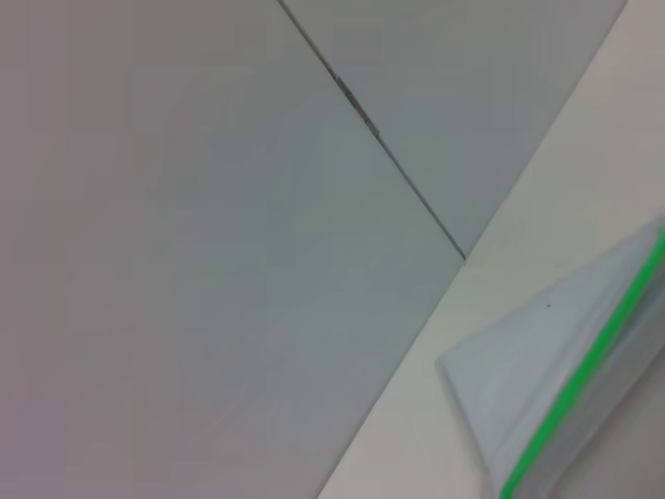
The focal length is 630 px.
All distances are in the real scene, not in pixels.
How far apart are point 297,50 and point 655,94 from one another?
269 millimetres

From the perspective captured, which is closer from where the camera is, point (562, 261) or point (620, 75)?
point (562, 261)

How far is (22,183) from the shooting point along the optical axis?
11.29 inches

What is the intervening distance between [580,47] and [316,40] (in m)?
0.28

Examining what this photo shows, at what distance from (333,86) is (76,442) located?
0.795 ft

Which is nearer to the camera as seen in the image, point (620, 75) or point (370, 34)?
point (370, 34)

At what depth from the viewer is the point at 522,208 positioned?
469 millimetres

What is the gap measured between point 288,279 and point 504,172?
8.11 inches

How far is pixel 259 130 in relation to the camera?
0.36 meters

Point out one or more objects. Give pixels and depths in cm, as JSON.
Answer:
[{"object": "bag", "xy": [540, 385], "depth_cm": 39.1}]

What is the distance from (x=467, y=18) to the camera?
1.504 ft

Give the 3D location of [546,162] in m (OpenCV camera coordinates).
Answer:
(0.169, -0.069, 0.489)

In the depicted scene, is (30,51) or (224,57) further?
(224,57)

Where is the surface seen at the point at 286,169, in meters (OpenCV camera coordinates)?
(-0.023, -0.048, 0.372)

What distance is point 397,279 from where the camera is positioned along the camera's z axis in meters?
0.43

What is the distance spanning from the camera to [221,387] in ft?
1.16

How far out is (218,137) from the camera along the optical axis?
345 millimetres

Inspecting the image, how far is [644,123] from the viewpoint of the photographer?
445 mm
